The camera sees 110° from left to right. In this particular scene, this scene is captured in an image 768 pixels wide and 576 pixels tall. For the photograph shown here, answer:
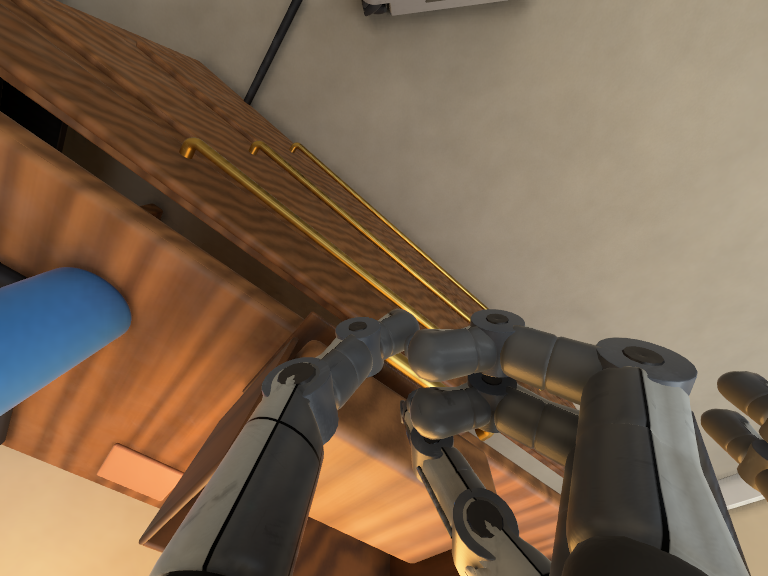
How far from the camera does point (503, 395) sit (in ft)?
0.286

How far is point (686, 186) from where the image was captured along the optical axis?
93.0 cm

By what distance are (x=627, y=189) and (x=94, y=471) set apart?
1.626 meters

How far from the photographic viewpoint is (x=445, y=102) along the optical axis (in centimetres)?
86.5

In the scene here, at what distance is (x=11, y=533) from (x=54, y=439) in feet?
0.942

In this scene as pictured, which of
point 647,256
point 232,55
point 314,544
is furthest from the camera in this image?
point 647,256

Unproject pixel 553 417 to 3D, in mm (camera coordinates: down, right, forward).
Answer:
(37, 49, 78)

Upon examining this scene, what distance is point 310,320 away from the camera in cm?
31.6

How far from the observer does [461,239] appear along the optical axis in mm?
1064

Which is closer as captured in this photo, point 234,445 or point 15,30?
point 234,445

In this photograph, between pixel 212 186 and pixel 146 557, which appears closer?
pixel 212 186

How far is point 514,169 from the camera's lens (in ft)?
3.083

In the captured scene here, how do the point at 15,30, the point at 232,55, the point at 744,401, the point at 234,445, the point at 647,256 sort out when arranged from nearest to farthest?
the point at 234,445 → the point at 744,401 → the point at 15,30 → the point at 232,55 → the point at 647,256

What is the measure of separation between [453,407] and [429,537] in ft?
0.966

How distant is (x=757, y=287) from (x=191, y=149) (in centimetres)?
188.7

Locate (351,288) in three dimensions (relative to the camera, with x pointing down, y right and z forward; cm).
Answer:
(0.1, -5.7, 47.9)

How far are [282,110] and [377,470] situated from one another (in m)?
1.056

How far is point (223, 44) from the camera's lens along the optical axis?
32.83 inches

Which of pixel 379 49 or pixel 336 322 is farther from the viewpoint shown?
pixel 336 322

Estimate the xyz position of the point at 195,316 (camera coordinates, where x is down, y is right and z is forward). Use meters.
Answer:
(0.036, -0.235, 0.339)

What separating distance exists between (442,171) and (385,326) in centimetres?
96.7

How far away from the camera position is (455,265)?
3.657 feet

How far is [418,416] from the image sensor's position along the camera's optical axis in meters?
0.087
